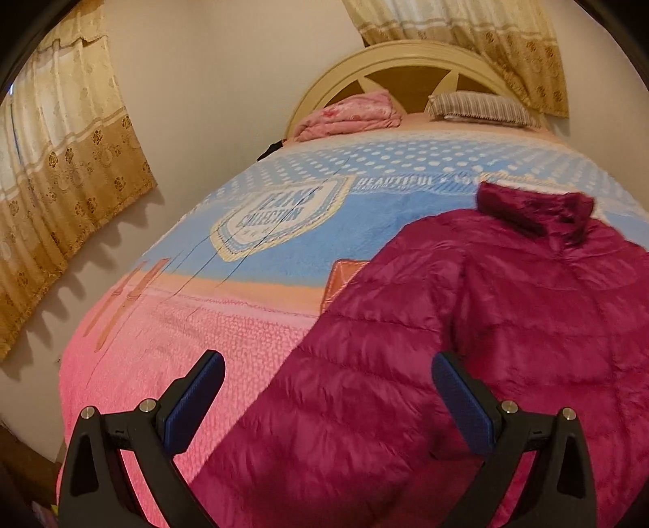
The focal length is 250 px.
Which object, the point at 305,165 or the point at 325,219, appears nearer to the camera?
the point at 325,219

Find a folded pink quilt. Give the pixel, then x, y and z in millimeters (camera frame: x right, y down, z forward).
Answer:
[353,114], at (137, -848, 1079)

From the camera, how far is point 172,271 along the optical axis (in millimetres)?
451

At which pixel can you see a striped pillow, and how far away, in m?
[479,108], 0.889 m

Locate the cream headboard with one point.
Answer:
(390, 65)

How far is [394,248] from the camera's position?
0.28 meters

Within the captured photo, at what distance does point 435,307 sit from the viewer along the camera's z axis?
193 mm

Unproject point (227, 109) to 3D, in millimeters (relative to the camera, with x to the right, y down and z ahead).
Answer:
(-850, -1458, 1651)

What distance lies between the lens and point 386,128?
3.387ft

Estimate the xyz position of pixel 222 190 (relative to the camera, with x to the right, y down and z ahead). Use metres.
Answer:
(-0.396, -0.335, 0.847)

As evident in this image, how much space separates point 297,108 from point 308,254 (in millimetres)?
1695

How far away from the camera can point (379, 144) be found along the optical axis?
0.78 metres

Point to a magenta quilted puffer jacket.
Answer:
(507, 325)

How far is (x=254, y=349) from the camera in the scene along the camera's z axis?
26.0 centimetres

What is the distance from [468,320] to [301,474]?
175mm

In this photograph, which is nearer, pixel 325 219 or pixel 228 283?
pixel 228 283

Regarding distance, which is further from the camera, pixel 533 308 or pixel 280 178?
pixel 280 178

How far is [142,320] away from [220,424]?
27.6 cm

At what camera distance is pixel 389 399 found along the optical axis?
6.42 inches

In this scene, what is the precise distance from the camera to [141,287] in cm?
44.0

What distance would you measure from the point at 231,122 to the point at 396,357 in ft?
7.46
